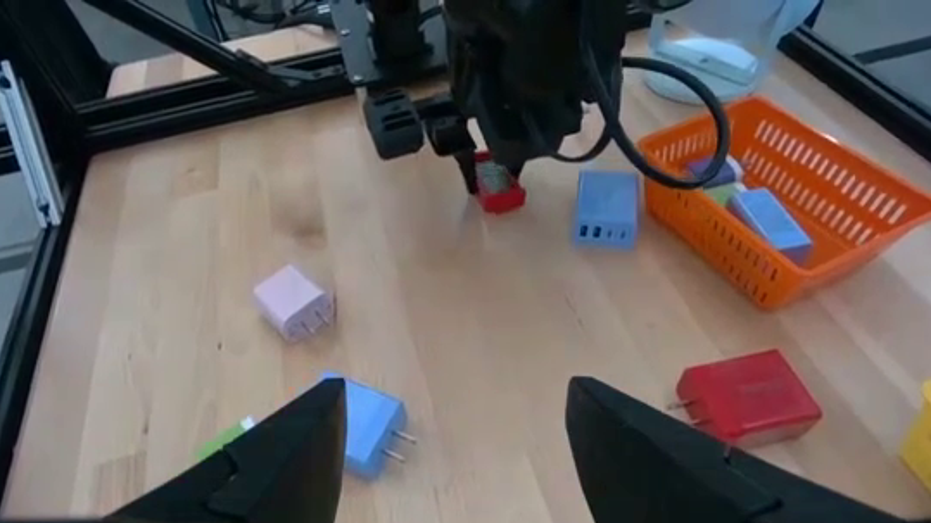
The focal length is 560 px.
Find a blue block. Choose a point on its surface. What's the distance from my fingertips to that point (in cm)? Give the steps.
Where the fingertips would meet: at (464, 403), depth ~ 10.9 cm
Blue block: at (605, 206), depth ~ 41.4 cm
Forward = object depth - fingertip depth = 41.4 - 10.9 = 30.5 cm
Right of the fingertips ~ 13.4 cm
Down from the fingertips ~ -9.4 cm
Total distance = sqrt(forward**2 + right**2 + down**2) = sqrt(30.5**2 + 13.4**2 + (-9.4)**2) = 34.6 cm
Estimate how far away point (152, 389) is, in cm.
39.6
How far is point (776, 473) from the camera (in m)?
0.066
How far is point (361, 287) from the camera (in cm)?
43.1
